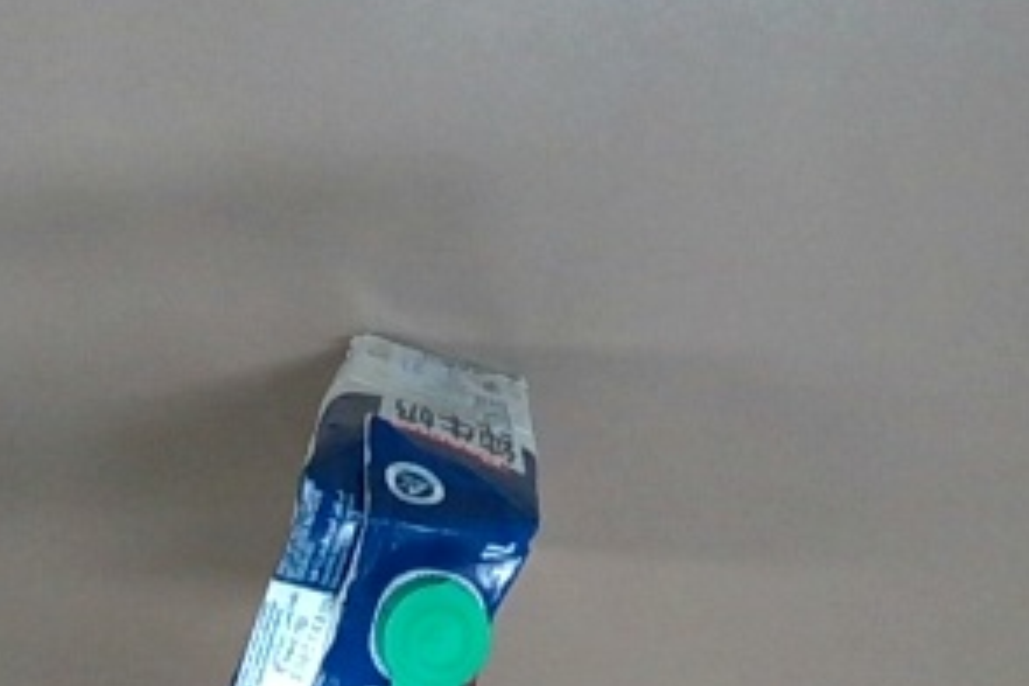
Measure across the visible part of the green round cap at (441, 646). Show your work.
Actual size: about 3.1 cm
Opposite edges: (380, 616), (480, 666)
Apparent size = sqrt((480 - 380)^2 + (666 - 616)^2) = 112 px
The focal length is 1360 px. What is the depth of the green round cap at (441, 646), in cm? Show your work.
Depth = focal length * actual size / apparent size = 1360 * 3.1 / 112 = 37.6 cm
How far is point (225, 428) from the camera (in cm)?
57.2
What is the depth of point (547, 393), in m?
0.570
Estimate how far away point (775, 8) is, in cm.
54.0
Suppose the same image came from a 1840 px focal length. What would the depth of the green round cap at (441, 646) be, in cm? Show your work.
Depth = focal length * actual size / apparent size = 1840 * 3.1 / 112 = 50.9 cm
